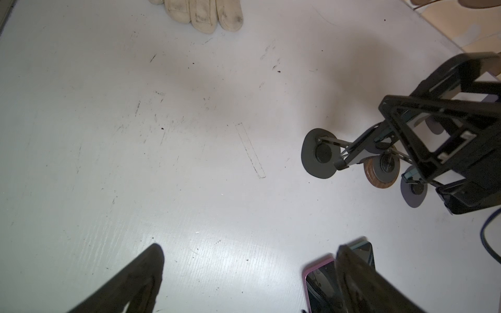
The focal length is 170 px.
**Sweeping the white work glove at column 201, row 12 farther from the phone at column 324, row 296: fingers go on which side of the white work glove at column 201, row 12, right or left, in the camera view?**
Right.

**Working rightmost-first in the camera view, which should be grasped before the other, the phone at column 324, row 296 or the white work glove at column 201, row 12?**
The phone.

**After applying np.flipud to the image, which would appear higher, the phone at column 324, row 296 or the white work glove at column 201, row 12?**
The phone.

